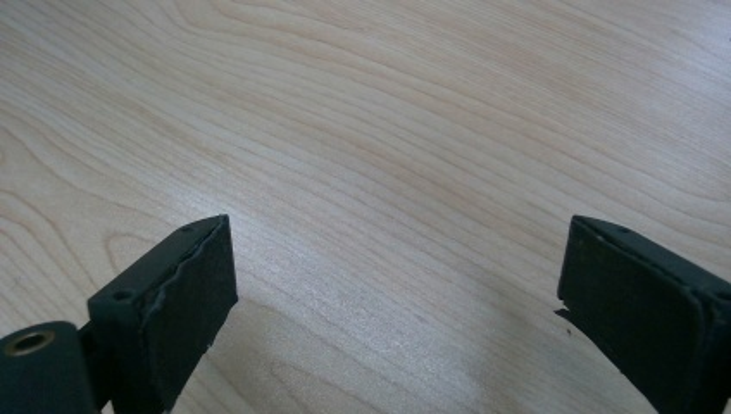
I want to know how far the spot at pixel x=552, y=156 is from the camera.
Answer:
0.14 m
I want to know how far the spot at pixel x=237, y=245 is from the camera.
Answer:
0.12 m
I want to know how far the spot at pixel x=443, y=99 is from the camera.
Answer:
0.15 m
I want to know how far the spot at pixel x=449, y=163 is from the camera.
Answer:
0.14 m
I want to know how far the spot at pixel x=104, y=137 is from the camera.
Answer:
0.14 m
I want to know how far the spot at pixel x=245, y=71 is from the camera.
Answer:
0.16 m
